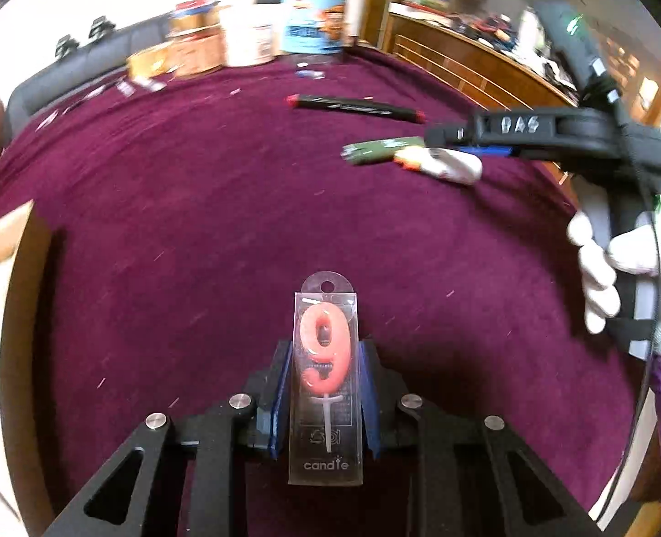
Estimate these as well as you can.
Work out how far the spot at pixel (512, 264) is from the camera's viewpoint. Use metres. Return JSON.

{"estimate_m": 0.181}

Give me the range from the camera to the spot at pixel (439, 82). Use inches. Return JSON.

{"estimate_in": 13.0}

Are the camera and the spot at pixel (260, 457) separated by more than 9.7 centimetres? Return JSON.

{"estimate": false}

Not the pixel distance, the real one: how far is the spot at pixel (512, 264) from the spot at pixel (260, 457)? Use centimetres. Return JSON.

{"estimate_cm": 20.5}

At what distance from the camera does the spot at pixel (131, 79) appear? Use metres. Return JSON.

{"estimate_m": 0.335}

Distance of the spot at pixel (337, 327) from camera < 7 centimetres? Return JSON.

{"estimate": false}

